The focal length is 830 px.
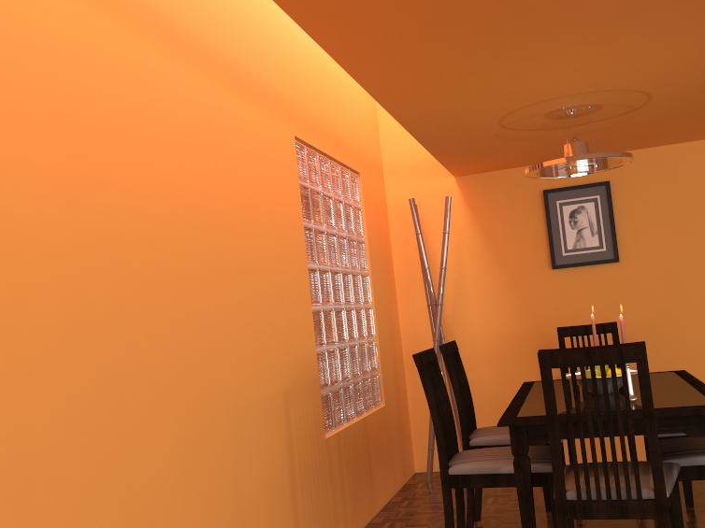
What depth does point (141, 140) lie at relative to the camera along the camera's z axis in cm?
215

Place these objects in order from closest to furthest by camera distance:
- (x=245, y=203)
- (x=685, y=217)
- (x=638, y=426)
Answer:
(x=638, y=426), (x=245, y=203), (x=685, y=217)

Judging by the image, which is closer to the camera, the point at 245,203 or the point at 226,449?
the point at 226,449

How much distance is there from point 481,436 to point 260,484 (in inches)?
44.3

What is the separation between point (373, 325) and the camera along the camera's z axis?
439 cm

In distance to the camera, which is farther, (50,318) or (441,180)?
(441,180)

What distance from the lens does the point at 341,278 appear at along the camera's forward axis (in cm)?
389

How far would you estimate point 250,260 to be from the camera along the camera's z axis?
2780 millimetres

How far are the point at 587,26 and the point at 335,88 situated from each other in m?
1.87

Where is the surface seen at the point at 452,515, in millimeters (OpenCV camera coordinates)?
(340, 860, 2833)

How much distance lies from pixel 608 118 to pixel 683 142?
1.07 metres

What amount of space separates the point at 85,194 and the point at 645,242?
3552 mm

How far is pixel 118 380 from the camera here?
6.22 ft

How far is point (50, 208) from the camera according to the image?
5.67ft

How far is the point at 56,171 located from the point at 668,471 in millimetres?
1856

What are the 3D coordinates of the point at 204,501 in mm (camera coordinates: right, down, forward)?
(-405, 650, 2242)

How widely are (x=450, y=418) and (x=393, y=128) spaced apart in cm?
238

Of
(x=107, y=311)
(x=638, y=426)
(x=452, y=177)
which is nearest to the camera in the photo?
(x=107, y=311)

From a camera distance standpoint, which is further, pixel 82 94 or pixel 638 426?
pixel 638 426

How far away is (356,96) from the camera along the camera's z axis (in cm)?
459

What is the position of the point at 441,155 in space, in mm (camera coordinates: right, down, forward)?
(448, -545, 4203)

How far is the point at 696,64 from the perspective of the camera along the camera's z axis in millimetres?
3003

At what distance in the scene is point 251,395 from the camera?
2.65m
